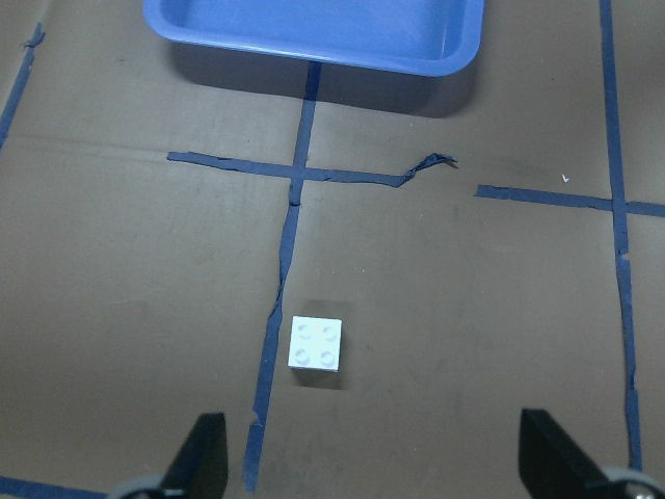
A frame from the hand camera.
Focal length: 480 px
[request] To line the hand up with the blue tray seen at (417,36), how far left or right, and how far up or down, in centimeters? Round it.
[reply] Right: 6 centimetres and up: 21 centimetres.
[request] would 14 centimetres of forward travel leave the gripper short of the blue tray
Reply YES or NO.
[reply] YES.
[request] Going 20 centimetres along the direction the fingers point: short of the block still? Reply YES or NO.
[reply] NO.
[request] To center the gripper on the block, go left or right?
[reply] Left.
